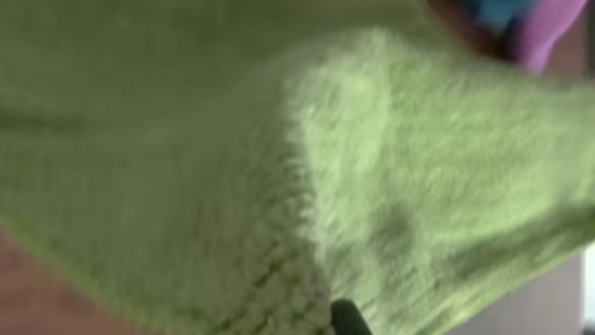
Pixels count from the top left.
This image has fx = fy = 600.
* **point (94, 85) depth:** 227 mm
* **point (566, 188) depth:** 271 mm
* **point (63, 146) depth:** 210 mm
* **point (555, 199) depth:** 268 mm
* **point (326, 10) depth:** 351 mm
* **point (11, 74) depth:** 210 mm
